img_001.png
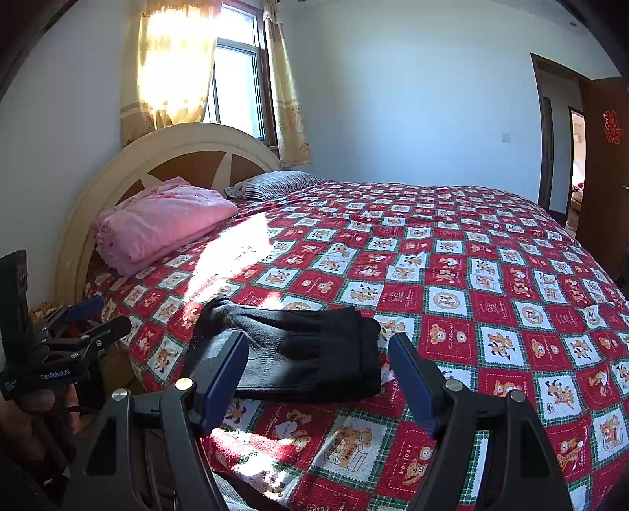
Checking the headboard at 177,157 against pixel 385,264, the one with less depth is pixel 385,264.
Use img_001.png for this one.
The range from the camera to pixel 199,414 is 2.5 in.
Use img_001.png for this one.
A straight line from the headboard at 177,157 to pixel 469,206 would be 59.6 in long.
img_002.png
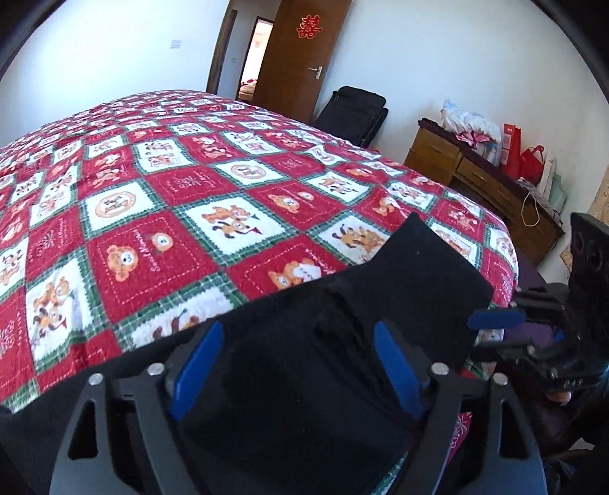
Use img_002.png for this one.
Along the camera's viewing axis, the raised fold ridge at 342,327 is 5.8 in out.
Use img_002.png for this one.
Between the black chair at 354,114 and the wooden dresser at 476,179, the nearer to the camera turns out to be the wooden dresser.
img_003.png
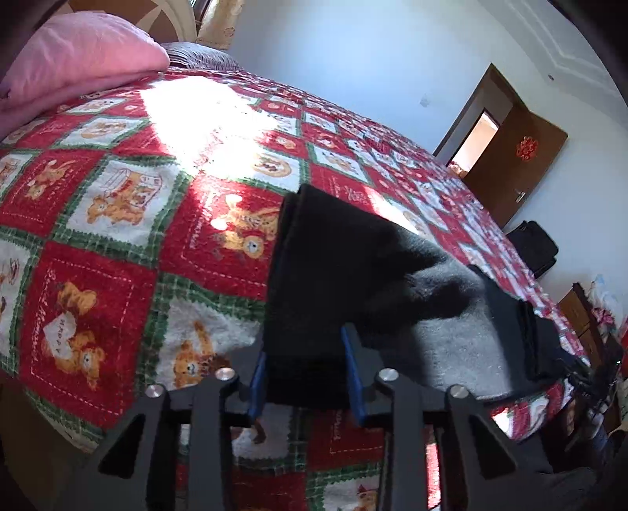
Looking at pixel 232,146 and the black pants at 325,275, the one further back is pixel 232,146.
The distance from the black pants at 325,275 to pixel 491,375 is 7.6 in.
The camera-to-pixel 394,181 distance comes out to 16.4 in.
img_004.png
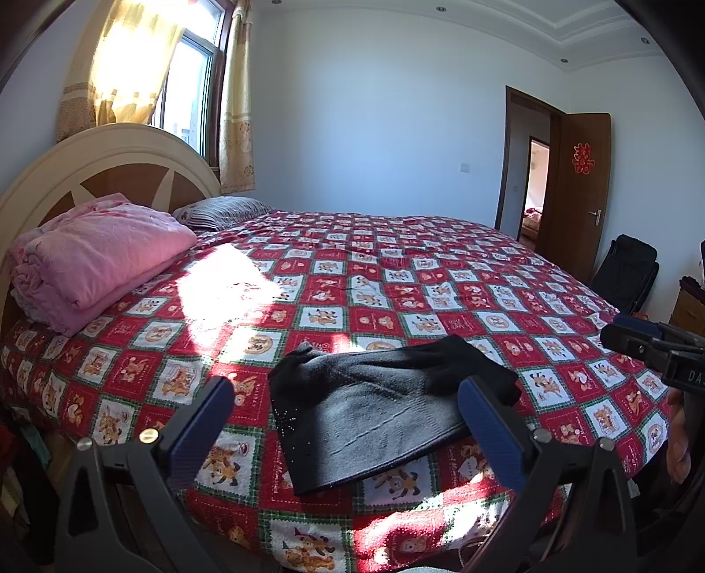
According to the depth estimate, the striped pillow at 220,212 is 45.8 in from the camera.
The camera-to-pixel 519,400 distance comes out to 12.2 in.
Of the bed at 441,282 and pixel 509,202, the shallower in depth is the bed at 441,282.
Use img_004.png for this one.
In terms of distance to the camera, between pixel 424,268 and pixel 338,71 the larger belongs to pixel 338,71.
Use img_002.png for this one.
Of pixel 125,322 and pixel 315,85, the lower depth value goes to pixel 125,322.
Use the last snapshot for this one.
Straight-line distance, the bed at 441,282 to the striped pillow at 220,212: 41.4 in.
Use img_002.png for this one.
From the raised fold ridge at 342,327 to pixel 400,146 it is 84.0 in.
